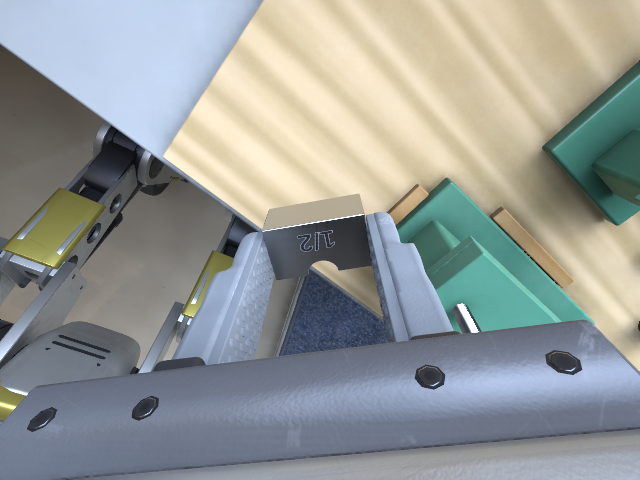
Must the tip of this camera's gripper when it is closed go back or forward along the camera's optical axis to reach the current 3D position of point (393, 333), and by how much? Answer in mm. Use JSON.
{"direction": "back", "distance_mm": 69}

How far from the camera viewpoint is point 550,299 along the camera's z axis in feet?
0.854

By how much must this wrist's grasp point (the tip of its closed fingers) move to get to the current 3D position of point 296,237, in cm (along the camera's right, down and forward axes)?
(-0.9, -0.2, -1.0)

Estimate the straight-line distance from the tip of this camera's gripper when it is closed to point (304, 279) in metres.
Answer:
0.984

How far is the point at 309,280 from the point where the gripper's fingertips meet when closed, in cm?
98.1

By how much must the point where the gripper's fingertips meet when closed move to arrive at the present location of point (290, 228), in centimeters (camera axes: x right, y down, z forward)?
(-1.2, -0.6, -1.2)

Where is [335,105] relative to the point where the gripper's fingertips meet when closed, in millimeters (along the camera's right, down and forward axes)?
(10, -83, 55)

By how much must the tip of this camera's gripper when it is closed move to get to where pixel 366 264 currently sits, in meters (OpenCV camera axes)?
(0.021, 0.010, -0.004)

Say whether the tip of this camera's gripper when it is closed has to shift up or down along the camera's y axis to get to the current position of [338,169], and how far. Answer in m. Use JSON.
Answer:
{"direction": "up", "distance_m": 0.048}

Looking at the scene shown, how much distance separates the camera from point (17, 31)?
0.663ft

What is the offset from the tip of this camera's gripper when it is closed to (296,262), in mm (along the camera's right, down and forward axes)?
(-10, 9, -5)

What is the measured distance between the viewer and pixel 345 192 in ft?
0.769

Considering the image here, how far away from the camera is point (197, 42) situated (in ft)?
0.668

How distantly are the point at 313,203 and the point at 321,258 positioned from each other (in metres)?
0.027

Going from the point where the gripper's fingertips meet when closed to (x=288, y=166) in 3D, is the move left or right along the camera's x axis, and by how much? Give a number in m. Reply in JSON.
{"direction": "left", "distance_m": 0.020}

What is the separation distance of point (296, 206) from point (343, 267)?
0.035 meters

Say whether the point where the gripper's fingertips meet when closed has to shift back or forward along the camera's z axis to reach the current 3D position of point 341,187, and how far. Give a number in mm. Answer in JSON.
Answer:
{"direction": "forward", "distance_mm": 80}

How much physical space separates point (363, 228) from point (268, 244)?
0.132ft

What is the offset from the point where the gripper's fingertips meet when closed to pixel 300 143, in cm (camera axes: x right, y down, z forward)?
(-1.2, -6.3, 6.6)

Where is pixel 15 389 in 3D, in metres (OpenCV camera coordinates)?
(-0.305, 0.150, 0.343)
